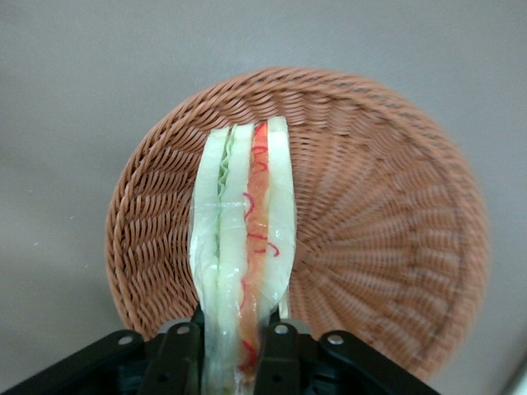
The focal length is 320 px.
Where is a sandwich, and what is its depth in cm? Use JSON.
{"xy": [243, 248], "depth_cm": 14.0}
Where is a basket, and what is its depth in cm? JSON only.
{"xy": [380, 222], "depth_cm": 27.5}
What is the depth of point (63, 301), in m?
0.33
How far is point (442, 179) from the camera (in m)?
0.23
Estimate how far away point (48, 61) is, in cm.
27.8
